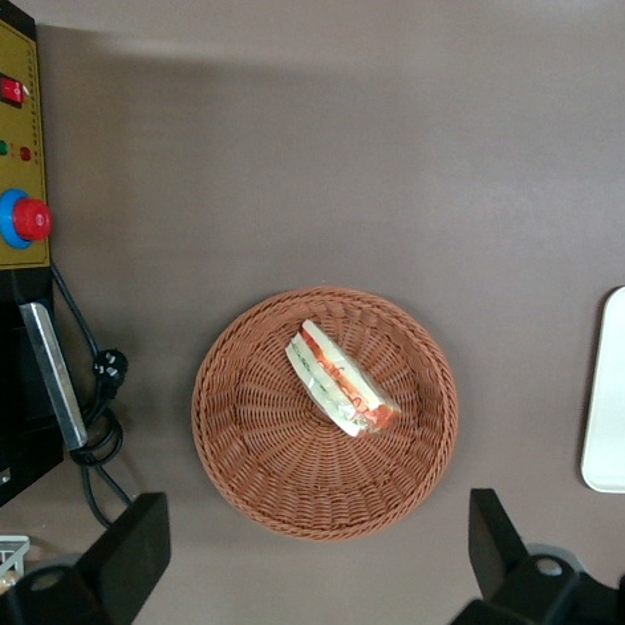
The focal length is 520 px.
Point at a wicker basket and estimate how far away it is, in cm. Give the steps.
Position in the image: (243, 451)
Endpoints: (191, 413), (457, 413)
Size in the image = 457 − 191 = 266 px
True size ≈ 29.0 cm
Distance from the camera = focal length × true size / size in the image = 520 × 29.0 / 266 = 56.7 cm
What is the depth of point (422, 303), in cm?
61.0
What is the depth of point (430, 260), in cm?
60.2
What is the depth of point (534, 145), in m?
0.589
